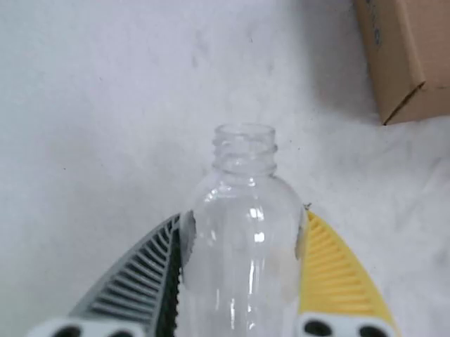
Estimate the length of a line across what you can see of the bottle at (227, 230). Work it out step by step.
True span ≈ 4.3 cm
Edge pixels: (180, 229), (300, 232)
Span in the image = √((300 - 180)² + (232 - 229)²) = 120 px
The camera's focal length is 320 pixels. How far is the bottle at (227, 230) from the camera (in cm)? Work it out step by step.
Depth = focal length · true span / span in the image = 320 · 4.3 / 120 = 11.5 cm
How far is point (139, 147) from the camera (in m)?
0.20
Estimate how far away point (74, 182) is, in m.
0.21
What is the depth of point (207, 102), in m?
0.20
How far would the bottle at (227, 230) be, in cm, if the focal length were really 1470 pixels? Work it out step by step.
Depth = focal length · true span / span in the image = 1470 · 4.3 / 120 = 52.7 cm
